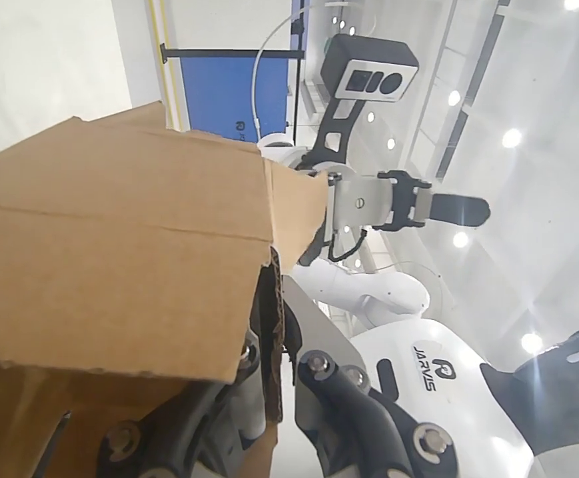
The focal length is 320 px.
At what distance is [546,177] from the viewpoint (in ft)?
13.702

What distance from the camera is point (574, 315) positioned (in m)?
3.723

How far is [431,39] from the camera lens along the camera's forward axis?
5509 millimetres

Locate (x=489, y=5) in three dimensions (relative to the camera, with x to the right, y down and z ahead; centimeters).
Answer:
(275.0, -322.0, 463.0)

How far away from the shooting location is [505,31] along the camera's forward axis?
4551 millimetres

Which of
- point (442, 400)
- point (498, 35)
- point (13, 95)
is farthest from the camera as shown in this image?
point (498, 35)

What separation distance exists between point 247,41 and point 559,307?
15.114 feet

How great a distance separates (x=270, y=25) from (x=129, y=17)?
1087mm

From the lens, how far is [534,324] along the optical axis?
411.3 centimetres

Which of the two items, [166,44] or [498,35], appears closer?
[166,44]

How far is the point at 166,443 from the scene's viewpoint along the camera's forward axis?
62 millimetres

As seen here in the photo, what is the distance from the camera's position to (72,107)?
43.4 centimetres

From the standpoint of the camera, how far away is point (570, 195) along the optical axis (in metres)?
3.918

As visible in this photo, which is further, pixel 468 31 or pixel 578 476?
pixel 468 31

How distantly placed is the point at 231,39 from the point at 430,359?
301.9 centimetres

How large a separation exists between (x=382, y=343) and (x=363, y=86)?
0.377 meters

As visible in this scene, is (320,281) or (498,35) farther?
(498,35)

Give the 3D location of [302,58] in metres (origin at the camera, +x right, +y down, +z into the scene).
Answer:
(0.104, -1.505, 2.845)

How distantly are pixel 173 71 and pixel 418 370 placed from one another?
125.38 inches

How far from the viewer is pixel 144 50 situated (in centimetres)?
239.7

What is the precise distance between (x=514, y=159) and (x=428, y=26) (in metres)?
2.679

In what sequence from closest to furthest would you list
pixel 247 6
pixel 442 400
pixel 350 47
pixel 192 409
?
pixel 192 409 → pixel 350 47 → pixel 442 400 → pixel 247 6

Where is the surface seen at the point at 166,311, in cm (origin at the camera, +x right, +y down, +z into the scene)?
(-2.6, 1.5, 6.5)
